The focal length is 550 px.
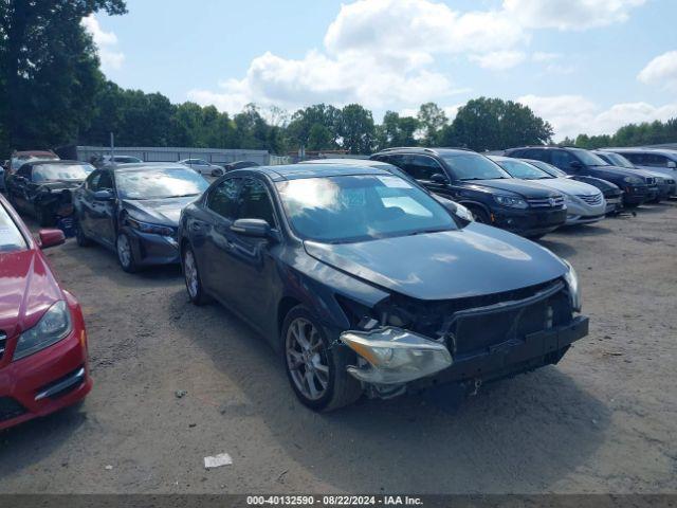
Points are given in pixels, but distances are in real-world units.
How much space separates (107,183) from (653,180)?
1377 centimetres

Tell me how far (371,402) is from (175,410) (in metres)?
1.42

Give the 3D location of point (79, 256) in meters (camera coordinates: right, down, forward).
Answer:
(-4.40, 0.05, 9.30)

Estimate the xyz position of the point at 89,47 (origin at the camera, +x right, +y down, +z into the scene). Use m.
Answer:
(-16.99, -14.10, 37.25)

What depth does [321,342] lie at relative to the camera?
11.9 feet

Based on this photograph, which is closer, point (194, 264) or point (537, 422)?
point (537, 422)

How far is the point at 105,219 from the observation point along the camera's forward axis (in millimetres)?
8641

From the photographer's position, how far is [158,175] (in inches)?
355

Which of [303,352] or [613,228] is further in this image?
[613,228]

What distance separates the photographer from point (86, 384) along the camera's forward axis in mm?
3756

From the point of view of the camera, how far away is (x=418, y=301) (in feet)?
10.6

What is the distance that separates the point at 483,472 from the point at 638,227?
1083 cm

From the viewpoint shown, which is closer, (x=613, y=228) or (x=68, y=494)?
(x=68, y=494)

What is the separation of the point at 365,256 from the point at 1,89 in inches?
1538

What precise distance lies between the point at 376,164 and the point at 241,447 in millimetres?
5602

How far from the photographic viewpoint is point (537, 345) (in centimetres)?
346

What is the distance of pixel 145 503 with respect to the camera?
2.93 meters

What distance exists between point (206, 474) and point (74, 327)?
4.57 ft

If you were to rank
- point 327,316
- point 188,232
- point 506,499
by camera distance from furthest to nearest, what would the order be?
point 188,232 > point 327,316 > point 506,499

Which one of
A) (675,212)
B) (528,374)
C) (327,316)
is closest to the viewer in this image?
(327,316)

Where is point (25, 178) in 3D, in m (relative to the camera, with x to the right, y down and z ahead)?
(-7.68, -1.86, 13.43)

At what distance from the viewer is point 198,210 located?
603 cm

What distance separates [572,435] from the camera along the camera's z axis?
3457mm
